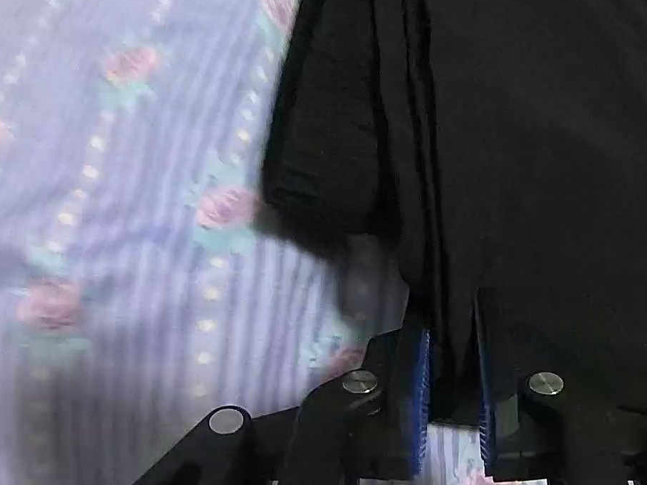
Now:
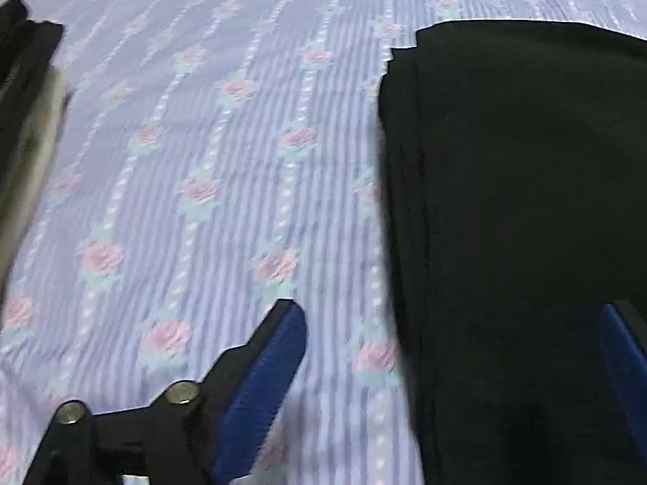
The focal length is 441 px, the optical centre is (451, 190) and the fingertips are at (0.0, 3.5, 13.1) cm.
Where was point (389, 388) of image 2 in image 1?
[233, 255]
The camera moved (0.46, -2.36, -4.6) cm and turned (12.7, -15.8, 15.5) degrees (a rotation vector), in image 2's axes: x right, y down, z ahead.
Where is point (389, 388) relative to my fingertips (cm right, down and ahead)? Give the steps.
In image 1: (233, 255)
Lens distortion: too large to triangulate
Estimated depth: about 16.9 cm
Right of the camera: about -2.6 cm
Down from the camera: about 8.3 cm
From the fingertips = (right, down, depth) - fingertips = (-2.6, 8.3, 16.9) - (0.0, 3.5, 13.1) = (-2.6, 4.8, 3.8) cm
Is that point where the fingertips would close? no
